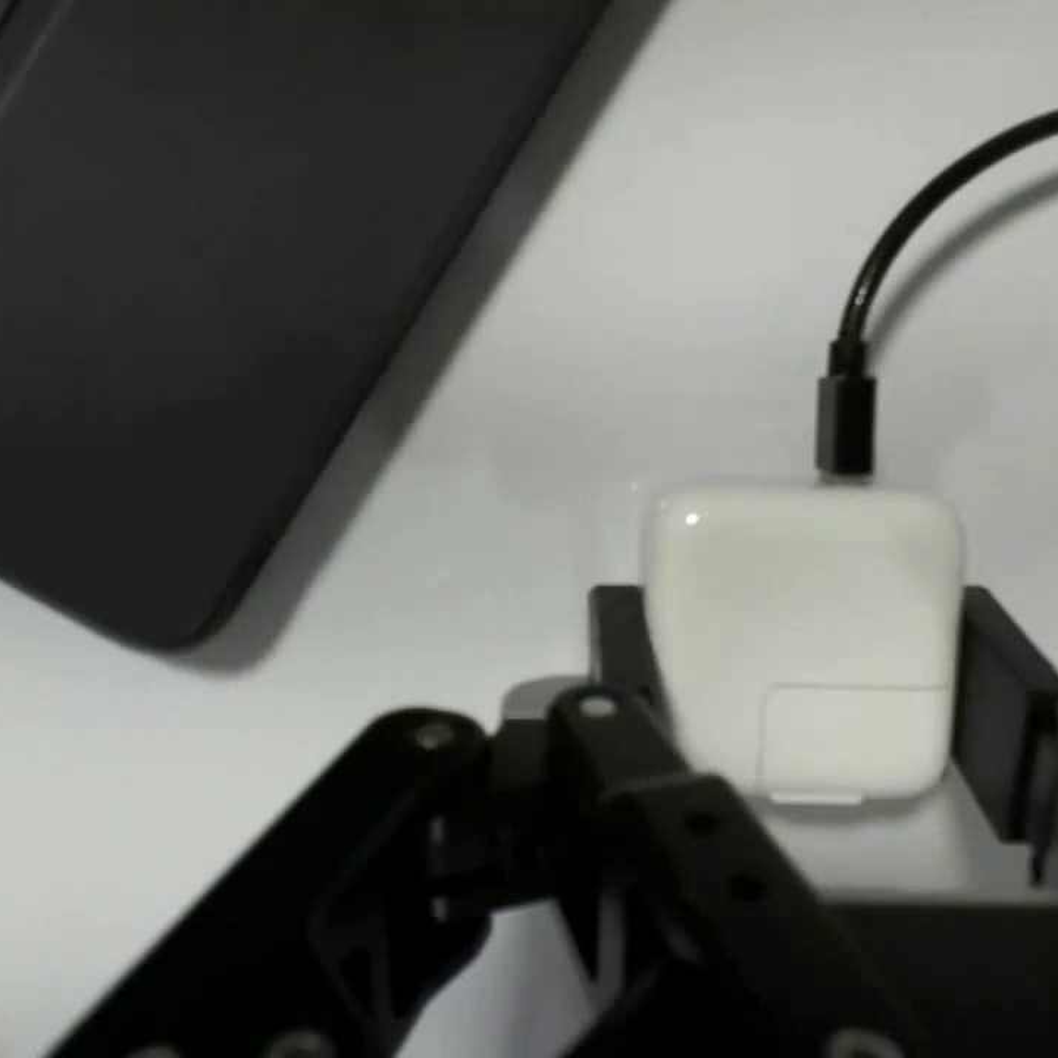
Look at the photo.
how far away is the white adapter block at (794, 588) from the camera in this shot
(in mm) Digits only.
146
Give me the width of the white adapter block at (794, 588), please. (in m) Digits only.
0.042
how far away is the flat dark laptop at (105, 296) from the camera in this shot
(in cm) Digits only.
15.4
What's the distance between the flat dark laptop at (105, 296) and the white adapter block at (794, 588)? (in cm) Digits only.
10.6
